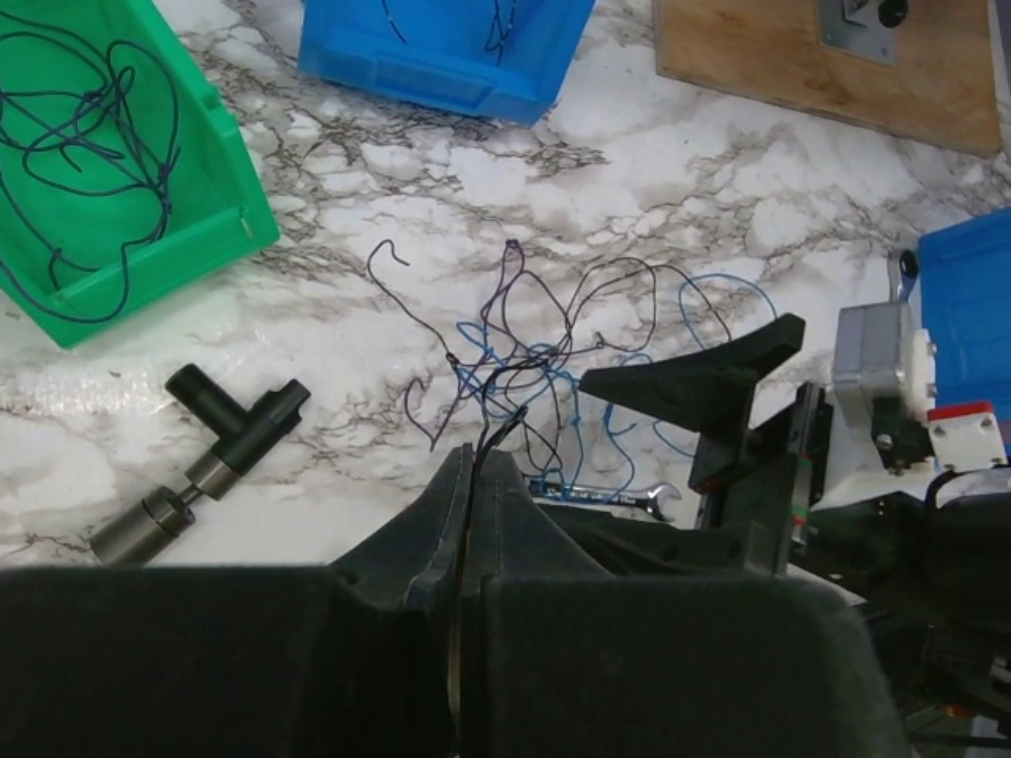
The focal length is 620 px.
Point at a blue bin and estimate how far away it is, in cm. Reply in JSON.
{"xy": [422, 54], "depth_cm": 35.3}
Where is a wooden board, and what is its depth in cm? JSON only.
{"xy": [752, 48], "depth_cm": 52.1}
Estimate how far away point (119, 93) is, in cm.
32.9
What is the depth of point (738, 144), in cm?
52.1
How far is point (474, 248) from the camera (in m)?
0.416
